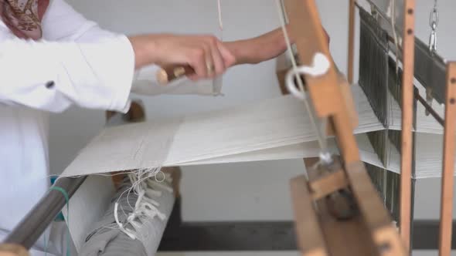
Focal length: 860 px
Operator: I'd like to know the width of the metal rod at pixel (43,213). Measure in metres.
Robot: That'd be about 0.04 m.
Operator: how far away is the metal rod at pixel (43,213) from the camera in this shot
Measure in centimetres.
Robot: Approximately 141 cm.
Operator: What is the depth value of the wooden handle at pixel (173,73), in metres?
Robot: Around 1.44 m.
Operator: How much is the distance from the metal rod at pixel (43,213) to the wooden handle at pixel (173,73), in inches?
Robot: About 12 in, straight-line.
